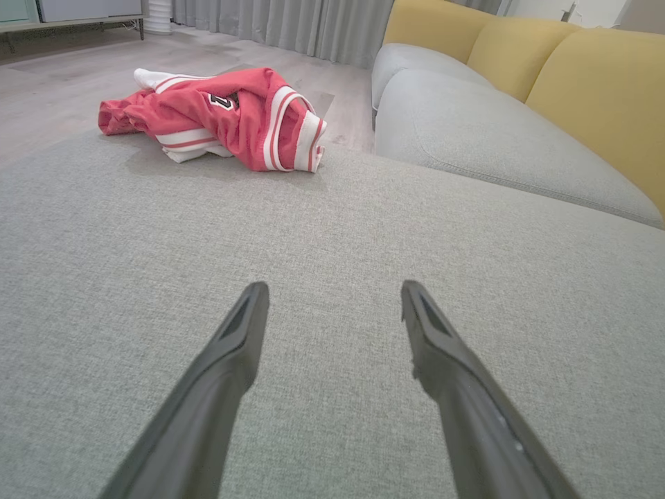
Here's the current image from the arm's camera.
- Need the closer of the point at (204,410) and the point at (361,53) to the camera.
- the point at (204,410)
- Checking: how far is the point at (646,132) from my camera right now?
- 81.0 cm
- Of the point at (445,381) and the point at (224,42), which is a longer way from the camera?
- the point at (224,42)
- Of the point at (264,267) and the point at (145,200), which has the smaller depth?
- the point at (264,267)
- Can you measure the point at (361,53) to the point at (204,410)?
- 385.8 cm
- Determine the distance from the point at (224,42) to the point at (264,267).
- 348.3 cm
